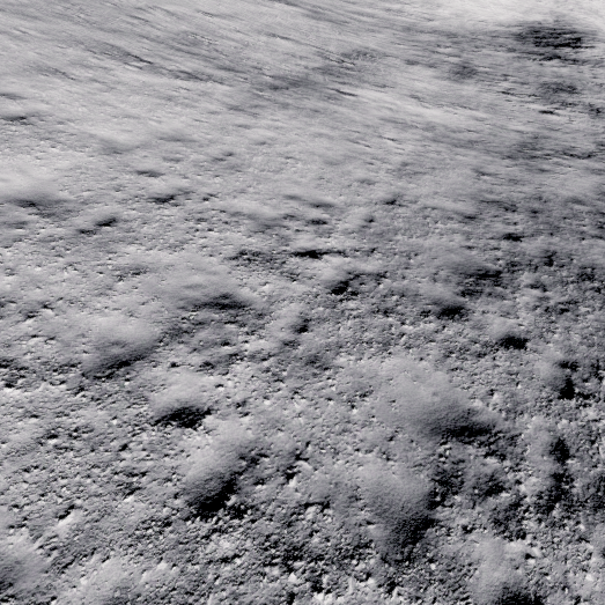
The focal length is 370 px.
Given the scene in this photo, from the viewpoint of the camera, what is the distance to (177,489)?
420cm

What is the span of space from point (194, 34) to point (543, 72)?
96.4ft

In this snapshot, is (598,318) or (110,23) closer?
(598,318)

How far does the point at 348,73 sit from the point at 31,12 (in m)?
13.3

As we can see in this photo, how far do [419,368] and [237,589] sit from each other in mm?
3816

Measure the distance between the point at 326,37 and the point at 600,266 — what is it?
850 inches

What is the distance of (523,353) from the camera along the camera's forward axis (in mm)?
6791

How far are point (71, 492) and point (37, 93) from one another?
9.78 meters

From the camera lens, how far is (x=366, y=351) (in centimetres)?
612

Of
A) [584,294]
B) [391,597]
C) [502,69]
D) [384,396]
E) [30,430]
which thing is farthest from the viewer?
[502,69]

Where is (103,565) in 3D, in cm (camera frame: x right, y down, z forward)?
(-188, 245, 363)

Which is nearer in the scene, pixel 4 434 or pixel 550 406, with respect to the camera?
pixel 4 434

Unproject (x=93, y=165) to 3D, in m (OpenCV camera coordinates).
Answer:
(-4.58, -2.99, 7.78)

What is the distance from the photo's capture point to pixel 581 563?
14.8 feet

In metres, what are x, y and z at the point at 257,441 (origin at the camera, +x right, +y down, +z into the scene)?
(-0.57, 1.72, 4.75)

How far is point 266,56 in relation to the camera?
1630 centimetres

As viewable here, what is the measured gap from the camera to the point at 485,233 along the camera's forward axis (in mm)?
9700

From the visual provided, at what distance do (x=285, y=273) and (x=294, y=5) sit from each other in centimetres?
3178

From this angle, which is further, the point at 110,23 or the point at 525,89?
the point at 525,89

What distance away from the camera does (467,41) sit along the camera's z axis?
3603 cm

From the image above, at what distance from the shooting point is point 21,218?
6.27 m

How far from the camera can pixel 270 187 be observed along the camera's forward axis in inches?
352

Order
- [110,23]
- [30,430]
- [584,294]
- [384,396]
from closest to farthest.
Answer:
[30,430]
[384,396]
[584,294]
[110,23]
